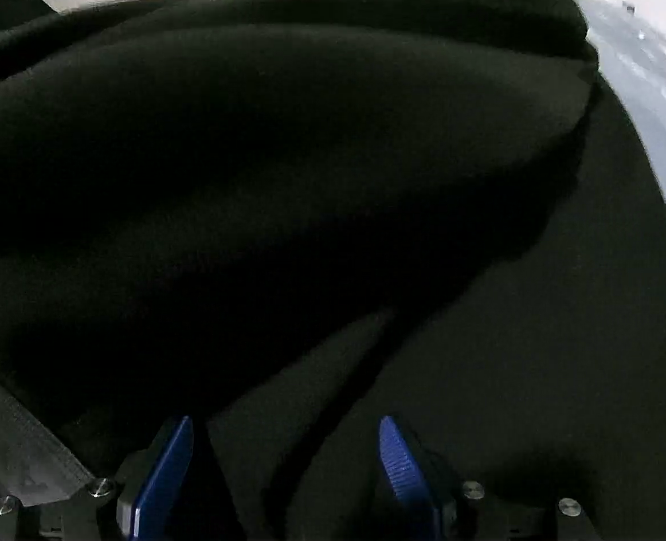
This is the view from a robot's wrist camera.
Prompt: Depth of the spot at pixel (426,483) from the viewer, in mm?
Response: 80 mm

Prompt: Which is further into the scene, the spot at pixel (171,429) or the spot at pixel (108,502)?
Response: the spot at pixel (171,429)

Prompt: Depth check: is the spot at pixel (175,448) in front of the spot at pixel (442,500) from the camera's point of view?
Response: no

